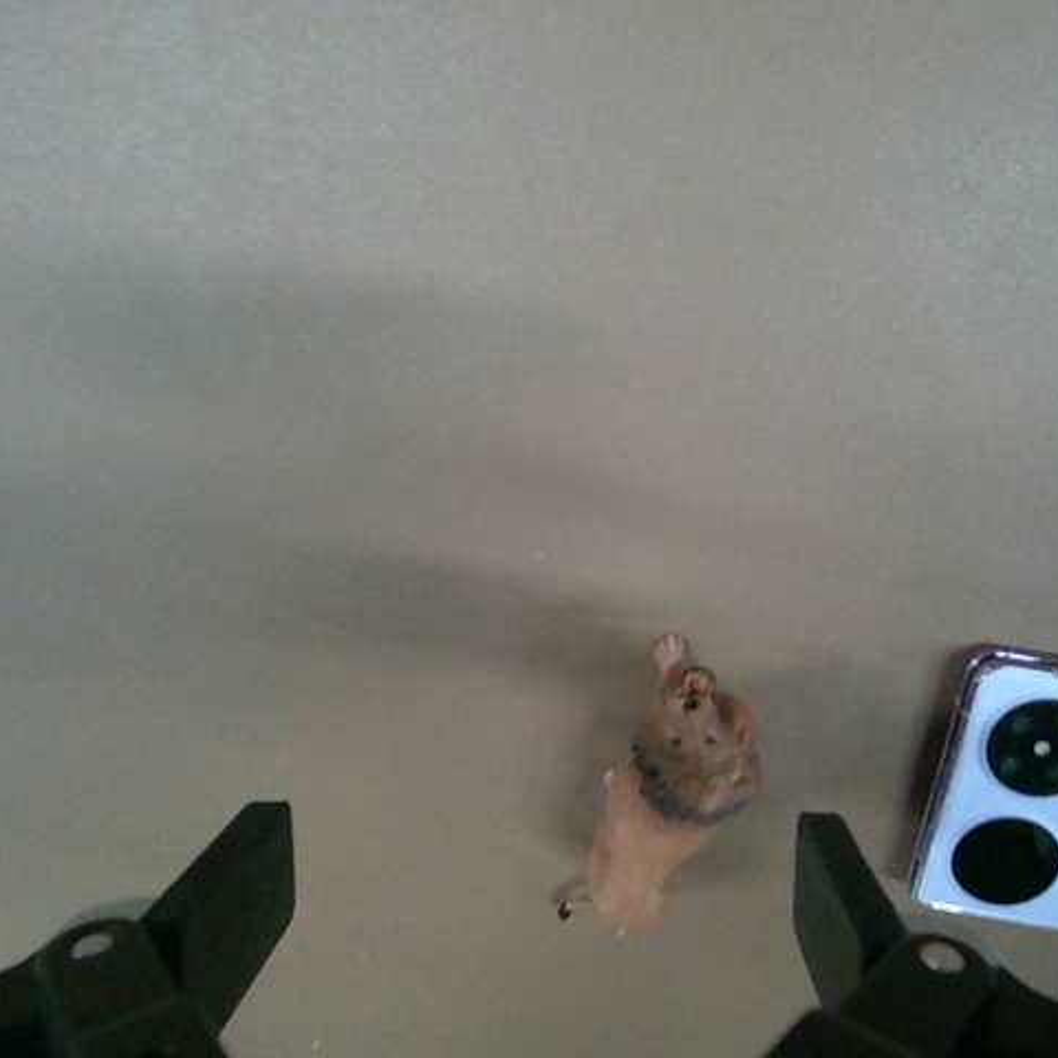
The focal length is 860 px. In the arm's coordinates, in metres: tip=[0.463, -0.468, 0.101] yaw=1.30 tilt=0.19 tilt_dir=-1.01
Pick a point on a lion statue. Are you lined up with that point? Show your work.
Lion statue: at (671, 801)
Spot straight below the gripper: (612, 655)
Gap right in the picture ≈ 0.022 m
Gap up in the picture ≈ -0.012 m
Picture right, in the arm's axes = (cos(yaw), sin(yaw)) = (cos(1.30), sin(1.30)) = (0.267, 0.964)
Picture up, in the arm's axes = (-sin(yaw), cos(yaw)) = (-0.964, 0.267)
Move = gap right × picture right + gap up × picture up = 0.022 × (0.267, 0.964) + (-0.012) × (-0.964, 0.267) = (0.017, 0.018) m
Goal = tip + move = (0.463, -0.468) + (0.017, 0.018) = (0.480, -0.450) m
Length of the move = √(0.017² + 0.018²) = 0.025 m
Lined up (within 0.02 m)? 0.025 ≥ 0.02, so no
